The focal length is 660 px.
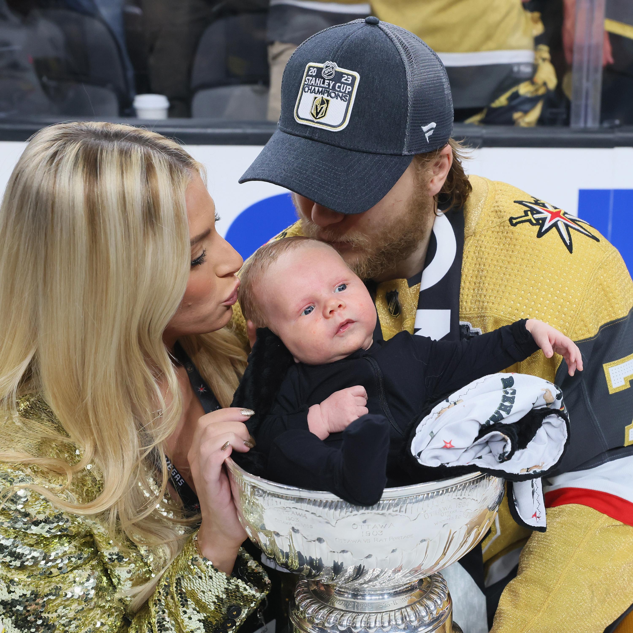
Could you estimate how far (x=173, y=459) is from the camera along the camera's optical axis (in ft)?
4.57

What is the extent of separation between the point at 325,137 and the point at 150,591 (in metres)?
0.98

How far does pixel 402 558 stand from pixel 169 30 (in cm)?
227

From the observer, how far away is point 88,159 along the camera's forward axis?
3.93 feet

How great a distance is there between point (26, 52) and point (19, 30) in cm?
9

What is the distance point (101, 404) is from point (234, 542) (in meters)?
0.36

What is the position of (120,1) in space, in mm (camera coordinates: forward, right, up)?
(2541, -751, 1203)

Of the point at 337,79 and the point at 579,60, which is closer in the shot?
the point at 337,79

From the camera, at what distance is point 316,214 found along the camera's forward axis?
150 cm

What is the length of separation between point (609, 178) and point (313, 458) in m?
2.18

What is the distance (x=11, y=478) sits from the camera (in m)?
1.12

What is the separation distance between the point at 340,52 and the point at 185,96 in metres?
1.40

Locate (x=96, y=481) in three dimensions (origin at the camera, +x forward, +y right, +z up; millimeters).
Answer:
(1233, -409, -306)

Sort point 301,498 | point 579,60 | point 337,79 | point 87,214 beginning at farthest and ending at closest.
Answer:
point 579,60
point 337,79
point 87,214
point 301,498

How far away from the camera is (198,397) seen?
1474 millimetres

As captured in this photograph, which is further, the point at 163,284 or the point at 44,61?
the point at 44,61

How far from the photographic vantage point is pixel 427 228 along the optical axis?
1.53m

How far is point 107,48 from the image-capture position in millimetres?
2562

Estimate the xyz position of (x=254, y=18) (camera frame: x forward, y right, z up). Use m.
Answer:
(2.54, -0.24, 1.14)

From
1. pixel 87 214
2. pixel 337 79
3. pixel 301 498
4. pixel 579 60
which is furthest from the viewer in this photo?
pixel 579 60

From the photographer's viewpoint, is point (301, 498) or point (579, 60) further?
point (579, 60)

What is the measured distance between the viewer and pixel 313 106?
4.73 ft

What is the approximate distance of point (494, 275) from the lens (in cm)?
141
